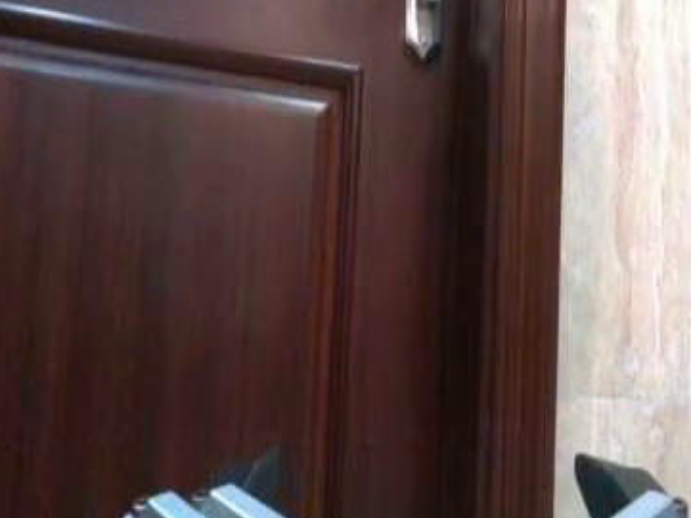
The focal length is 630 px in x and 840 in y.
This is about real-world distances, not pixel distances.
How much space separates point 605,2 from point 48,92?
1.920 feet

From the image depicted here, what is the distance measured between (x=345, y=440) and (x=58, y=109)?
0.39 metres

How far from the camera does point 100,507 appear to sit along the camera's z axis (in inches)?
25.19

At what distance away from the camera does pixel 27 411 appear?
63.3cm

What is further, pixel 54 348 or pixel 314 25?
pixel 314 25

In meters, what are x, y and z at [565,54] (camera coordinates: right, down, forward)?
(0.236, -0.163, 0.641)

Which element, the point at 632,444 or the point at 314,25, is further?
the point at 314,25

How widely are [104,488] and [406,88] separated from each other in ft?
1.48

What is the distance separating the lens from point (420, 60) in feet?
2.34

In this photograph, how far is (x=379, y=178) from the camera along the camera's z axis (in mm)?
701

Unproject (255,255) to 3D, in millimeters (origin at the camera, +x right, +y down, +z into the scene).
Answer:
(-93, -3, 676)

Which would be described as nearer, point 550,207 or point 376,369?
point 550,207

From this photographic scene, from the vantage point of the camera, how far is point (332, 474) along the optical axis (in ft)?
2.21

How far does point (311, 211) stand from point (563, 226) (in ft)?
0.89

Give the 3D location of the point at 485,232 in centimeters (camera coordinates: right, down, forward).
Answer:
(14.6, -2.1, 62.9)

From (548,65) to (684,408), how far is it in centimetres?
31.0

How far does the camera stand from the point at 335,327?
68.5cm

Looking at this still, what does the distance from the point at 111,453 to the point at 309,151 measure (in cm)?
30.9

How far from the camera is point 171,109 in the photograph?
2.193ft

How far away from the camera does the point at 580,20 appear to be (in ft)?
2.12

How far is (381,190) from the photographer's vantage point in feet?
2.30
